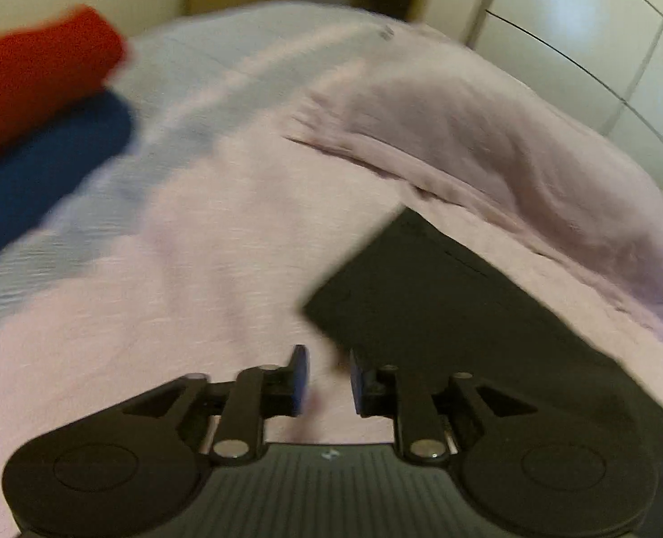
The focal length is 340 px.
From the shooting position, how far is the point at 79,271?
0.176 metres

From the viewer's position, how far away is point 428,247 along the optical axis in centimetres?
25.4

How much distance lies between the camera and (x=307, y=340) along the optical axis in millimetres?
196

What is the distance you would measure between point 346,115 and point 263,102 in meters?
0.092

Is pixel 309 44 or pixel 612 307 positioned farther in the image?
pixel 309 44

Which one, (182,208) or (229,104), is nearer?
(182,208)

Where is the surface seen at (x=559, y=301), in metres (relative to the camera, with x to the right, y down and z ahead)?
(0.219, 0.031, 0.270)

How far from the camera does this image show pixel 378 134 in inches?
11.85

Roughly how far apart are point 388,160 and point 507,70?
153.2 cm

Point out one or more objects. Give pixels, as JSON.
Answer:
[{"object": "red rolled cloth", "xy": [39, 75]}, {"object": "dark blue rolled cloth", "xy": [48, 173]}]

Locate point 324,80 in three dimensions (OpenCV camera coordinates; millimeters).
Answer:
(-8, -232, 370)

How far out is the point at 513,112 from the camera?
11.49 inches

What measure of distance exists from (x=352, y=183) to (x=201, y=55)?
0.937 feet

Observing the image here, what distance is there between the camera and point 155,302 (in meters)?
0.183

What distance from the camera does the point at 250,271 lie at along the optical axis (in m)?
0.210

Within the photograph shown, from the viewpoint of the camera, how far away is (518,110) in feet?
0.961

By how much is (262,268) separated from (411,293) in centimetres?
10.1

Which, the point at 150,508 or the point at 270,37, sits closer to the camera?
the point at 150,508
